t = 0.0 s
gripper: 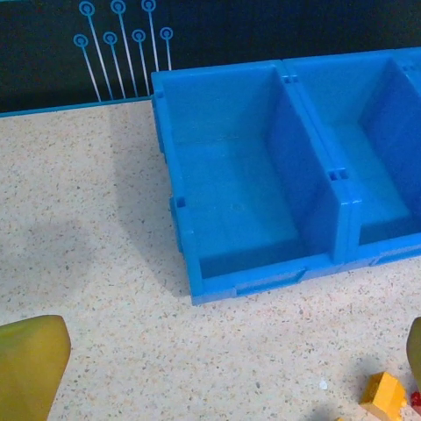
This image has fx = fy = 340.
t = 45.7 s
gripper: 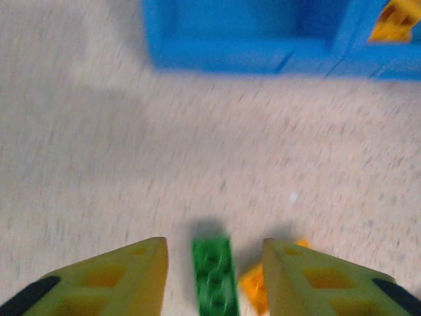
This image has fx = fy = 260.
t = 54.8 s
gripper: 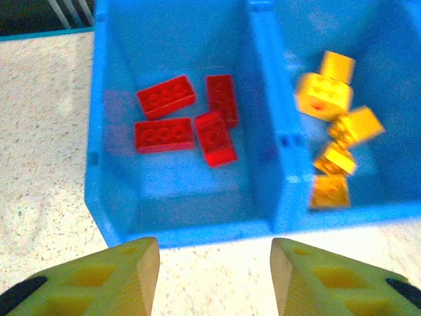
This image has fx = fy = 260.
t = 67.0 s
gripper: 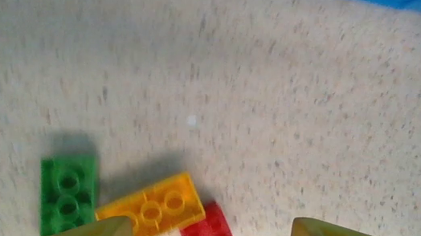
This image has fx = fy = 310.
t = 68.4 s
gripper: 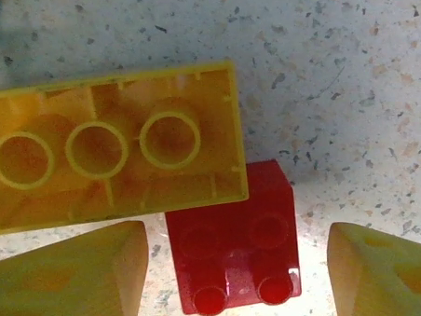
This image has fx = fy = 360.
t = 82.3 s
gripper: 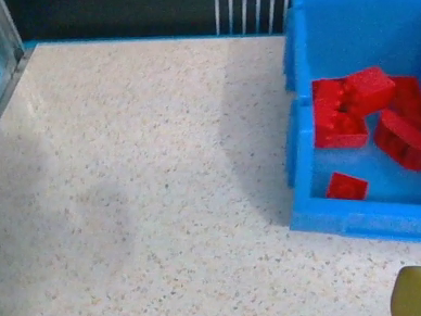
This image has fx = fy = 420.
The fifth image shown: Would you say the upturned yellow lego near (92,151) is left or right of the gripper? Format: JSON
{"value": "left"}
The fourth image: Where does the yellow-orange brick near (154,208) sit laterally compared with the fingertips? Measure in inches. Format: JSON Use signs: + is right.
{"right_in": -1.4}
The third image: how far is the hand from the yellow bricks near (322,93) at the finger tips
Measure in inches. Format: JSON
{"value_in": 10.2}
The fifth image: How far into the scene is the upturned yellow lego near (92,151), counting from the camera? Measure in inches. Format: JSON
{"value_in": 3.3}
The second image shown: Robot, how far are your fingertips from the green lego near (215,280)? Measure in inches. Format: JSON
{"value_in": 4.6}
